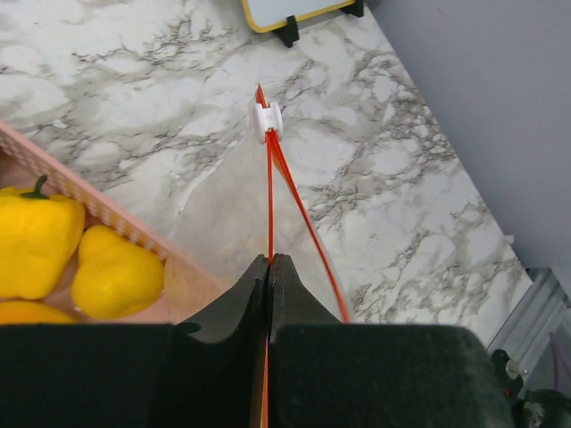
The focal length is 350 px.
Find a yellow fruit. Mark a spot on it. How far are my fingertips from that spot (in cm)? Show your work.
Where the fingertips would meet: at (271, 262), depth ≈ 14.9 cm
Yellow fruit: at (119, 276), depth ≈ 28.6 cm
Ahead = object depth - fingertip depth = 28.6 - 14.9 = 13.7 cm
Right of the fingertips ≈ -13.2 cm
Down from the fingertips ≈ 2.9 cm
Total distance = sqrt(ahead^2 + right^2 + down^2) = sqrt(13.7^2 + (-13.2)^2 + 2.9^2) = 19.2 cm
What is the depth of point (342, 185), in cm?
49.1
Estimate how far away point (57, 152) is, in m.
0.349
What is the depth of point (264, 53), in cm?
48.1
